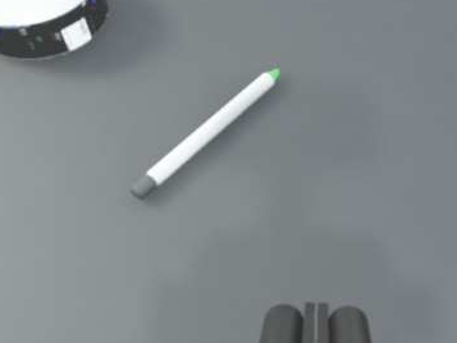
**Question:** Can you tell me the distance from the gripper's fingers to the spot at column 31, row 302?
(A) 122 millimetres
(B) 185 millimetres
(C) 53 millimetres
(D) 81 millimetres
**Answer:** B

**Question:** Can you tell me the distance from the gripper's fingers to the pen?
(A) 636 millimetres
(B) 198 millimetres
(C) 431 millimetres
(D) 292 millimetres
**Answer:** B

